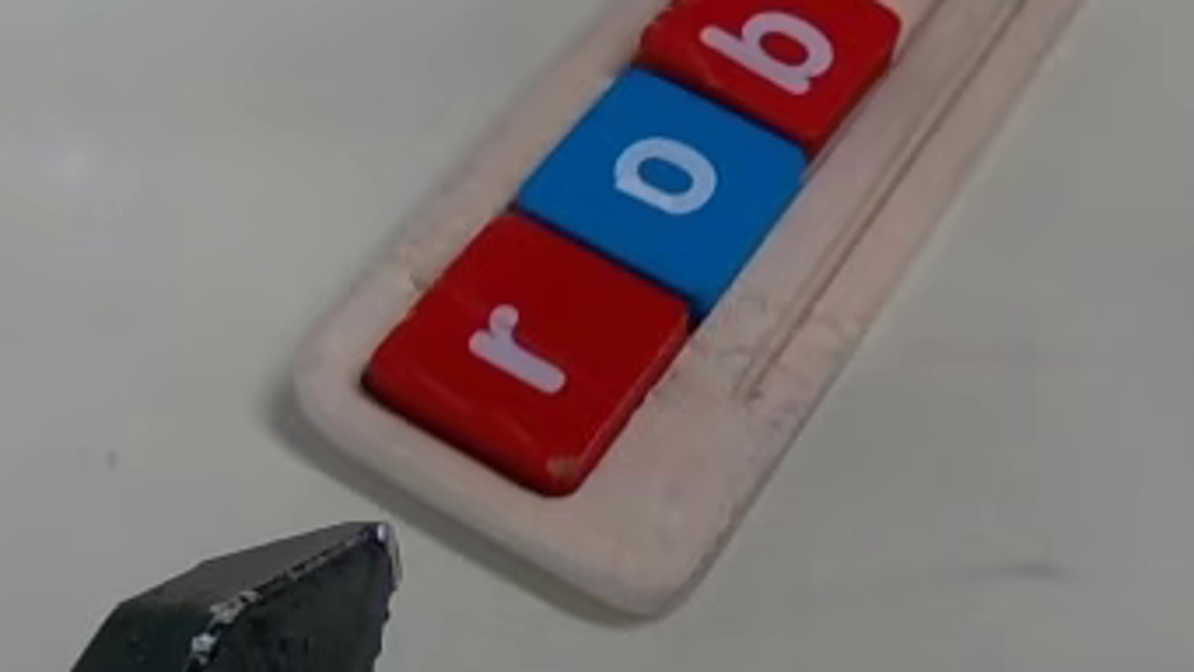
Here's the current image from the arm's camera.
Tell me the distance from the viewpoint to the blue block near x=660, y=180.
0.190 m.
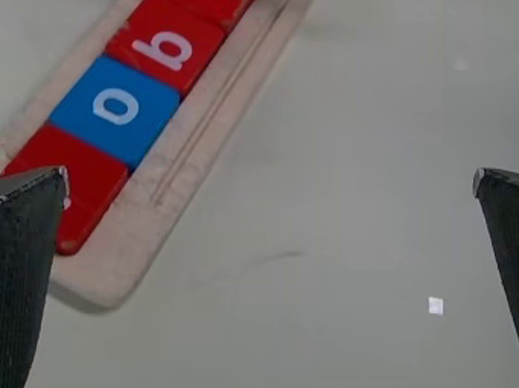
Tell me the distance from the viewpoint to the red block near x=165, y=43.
0.202 m.
